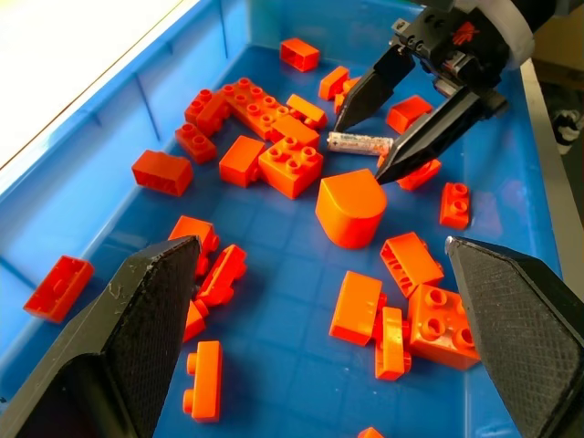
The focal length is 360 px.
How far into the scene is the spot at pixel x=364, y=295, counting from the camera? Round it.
18 cm
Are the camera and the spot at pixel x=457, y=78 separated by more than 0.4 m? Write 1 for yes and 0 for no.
0
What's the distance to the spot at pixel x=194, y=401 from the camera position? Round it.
14 cm
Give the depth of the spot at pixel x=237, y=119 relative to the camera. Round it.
27 cm
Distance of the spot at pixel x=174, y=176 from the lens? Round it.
21 cm
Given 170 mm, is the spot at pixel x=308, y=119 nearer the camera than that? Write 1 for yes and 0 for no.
0
